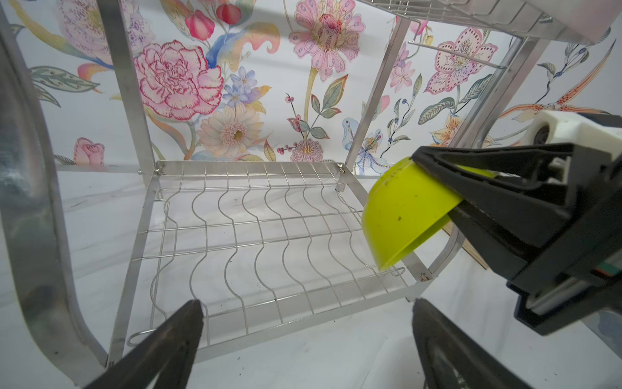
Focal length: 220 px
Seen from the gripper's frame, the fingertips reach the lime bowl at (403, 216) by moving 0.064 metres to the right, 0.009 metres up and 0.058 metres forward.
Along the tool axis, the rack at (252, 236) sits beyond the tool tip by 0.239 metres.
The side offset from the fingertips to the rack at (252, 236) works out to 0.091 metres to the left.
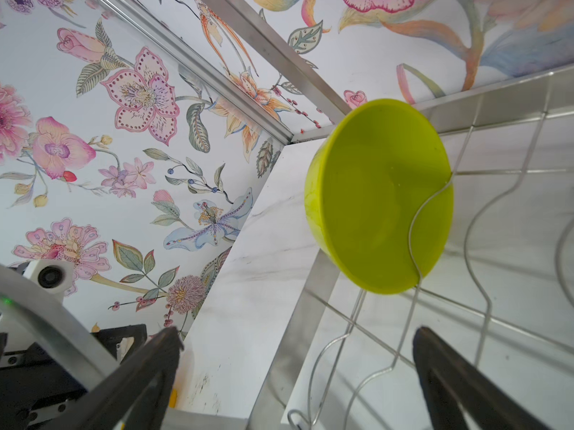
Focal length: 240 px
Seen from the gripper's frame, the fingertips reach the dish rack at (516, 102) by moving 0.141 metres to the right, 0.073 metres up and 0.097 metres forward.
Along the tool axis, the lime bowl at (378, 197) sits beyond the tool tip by 0.105 metres.
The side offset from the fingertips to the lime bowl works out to 0.068 metres to the right.
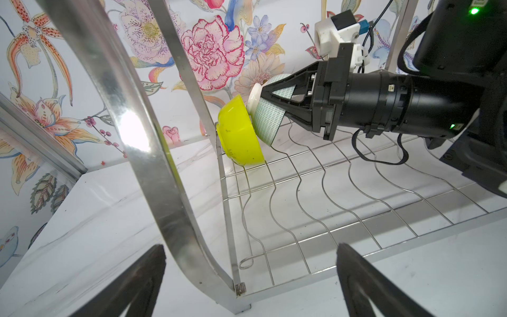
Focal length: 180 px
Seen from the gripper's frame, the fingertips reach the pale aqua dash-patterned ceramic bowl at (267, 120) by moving 0.026 metres to the right, 0.015 metres up and 0.180 metres forward.
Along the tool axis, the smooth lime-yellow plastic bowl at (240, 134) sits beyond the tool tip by 0.167 metres.
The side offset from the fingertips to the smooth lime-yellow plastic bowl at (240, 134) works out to 0.011 metres to the left.
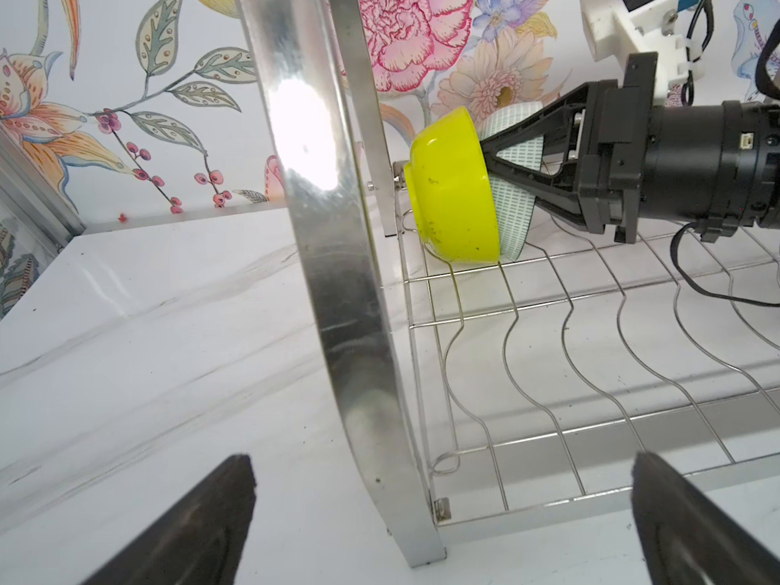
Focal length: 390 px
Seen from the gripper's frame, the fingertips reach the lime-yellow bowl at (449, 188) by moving 0.007 metres to the right, 0.011 metres up and 0.181 metres forward.
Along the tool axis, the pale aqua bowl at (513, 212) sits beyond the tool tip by 0.179 metres.
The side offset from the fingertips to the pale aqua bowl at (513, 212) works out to 0.049 metres to the right.
